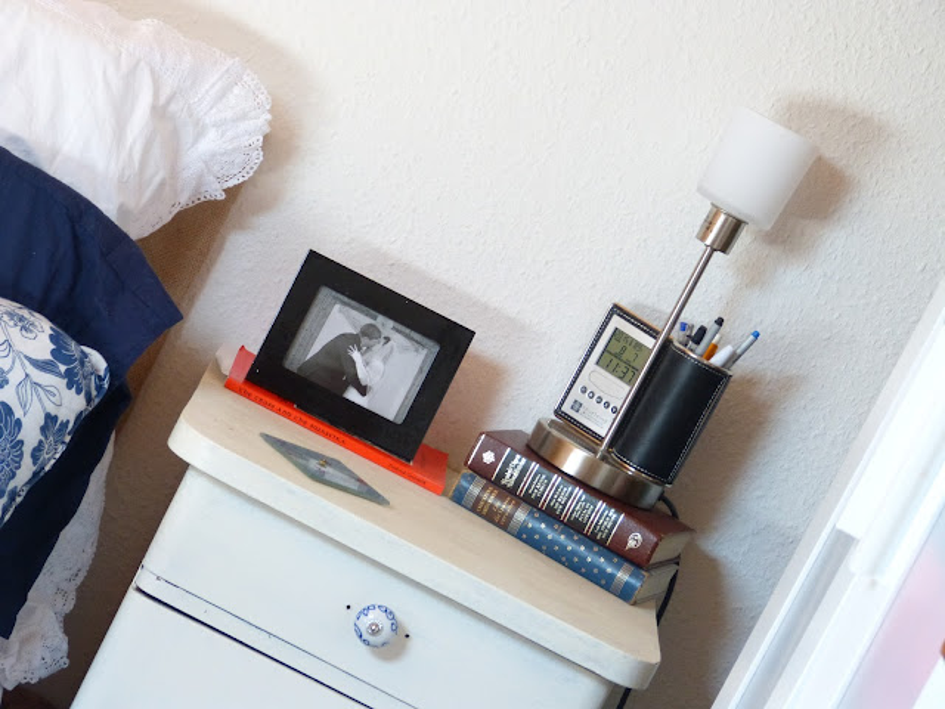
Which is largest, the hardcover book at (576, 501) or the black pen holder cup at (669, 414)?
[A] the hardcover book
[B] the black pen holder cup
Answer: A
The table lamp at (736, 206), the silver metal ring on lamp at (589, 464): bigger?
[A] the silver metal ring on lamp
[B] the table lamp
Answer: B
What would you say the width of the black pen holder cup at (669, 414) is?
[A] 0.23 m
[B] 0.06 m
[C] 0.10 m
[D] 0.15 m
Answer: B
